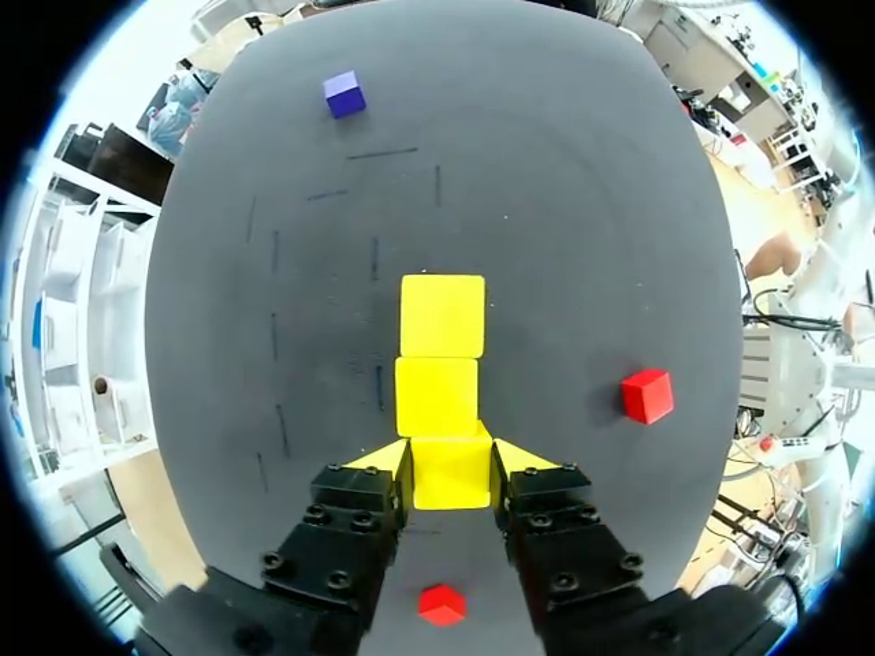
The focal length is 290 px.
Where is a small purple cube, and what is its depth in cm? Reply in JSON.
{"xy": [345, 96], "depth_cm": 16.9}
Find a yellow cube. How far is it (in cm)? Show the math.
Pixel: (442, 306)
Edge pixels: (401, 316), (483, 316)
Size in pixels = 483 - 401 = 82 px
Physical size: about 3.0 cm
Depth = focal length * physical size / size in pixels = 290 * 3.0 / 82 = 10.6 cm
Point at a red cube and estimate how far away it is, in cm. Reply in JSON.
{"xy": [648, 399], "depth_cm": 16.3}
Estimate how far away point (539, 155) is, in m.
0.20
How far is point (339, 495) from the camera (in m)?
0.07
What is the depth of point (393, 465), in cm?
8.6
